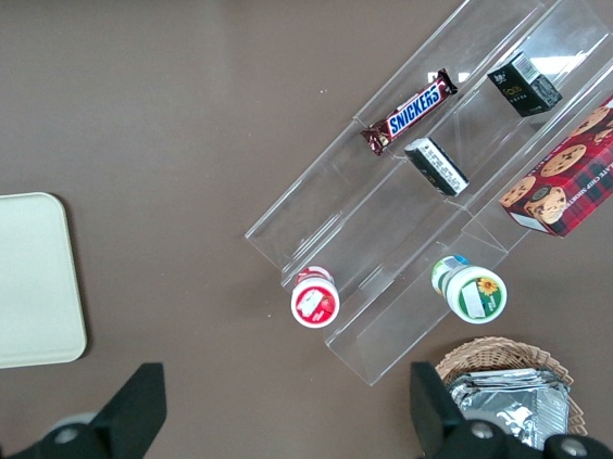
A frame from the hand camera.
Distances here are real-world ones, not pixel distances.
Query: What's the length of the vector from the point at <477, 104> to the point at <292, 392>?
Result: 50 cm
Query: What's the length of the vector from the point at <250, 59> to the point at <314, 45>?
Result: 9 cm
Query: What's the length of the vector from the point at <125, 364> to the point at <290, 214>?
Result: 34 cm
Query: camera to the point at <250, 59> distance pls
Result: 59 cm
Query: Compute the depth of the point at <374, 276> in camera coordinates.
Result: 62 cm
